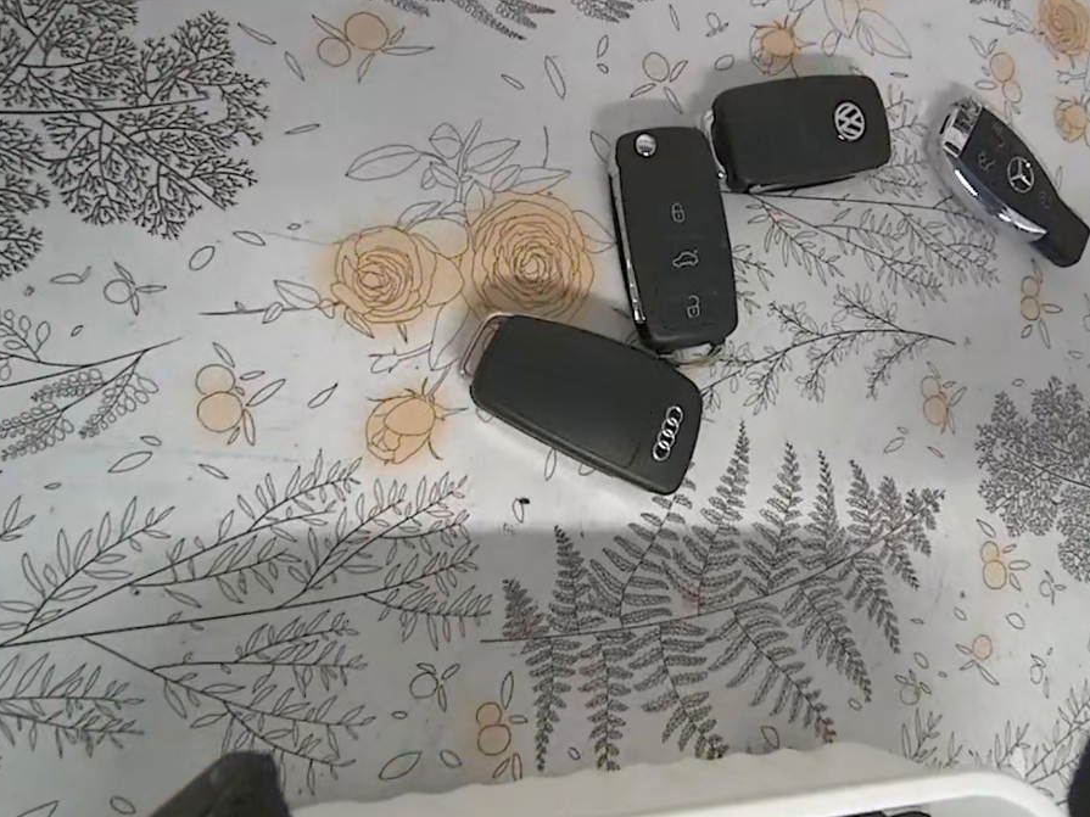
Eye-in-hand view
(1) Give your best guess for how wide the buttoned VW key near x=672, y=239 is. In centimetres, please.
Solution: 3.4 cm
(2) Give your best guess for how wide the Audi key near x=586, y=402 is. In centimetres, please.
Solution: 3.3 cm
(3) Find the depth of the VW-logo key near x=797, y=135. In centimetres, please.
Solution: 27.1 cm or so.
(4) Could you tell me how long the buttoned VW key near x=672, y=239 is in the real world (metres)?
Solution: Around 0.064 m, longest side.
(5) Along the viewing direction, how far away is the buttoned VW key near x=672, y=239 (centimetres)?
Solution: Its depth is about 24.9 cm.
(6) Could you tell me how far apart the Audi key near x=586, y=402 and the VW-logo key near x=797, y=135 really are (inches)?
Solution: Somewhere around 4.3 in.
